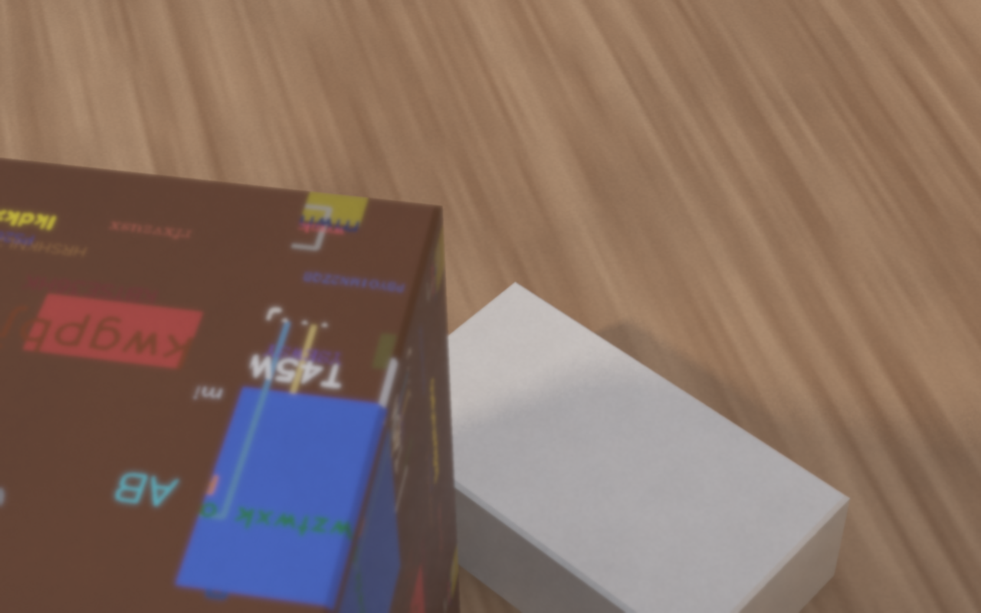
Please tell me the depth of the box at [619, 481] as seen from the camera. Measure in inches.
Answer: Its depth is about 12.9 inches.
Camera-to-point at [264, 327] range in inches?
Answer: Around 8.7 inches.
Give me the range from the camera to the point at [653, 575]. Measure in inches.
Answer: 12.4 inches from the camera.
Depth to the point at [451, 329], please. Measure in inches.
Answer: Depth: 15.2 inches.
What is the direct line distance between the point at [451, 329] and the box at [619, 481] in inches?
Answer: The distance is about 2.8 inches.
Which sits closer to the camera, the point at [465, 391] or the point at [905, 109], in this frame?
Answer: The point at [465, 391] is closest.
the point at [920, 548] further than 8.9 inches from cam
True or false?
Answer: true
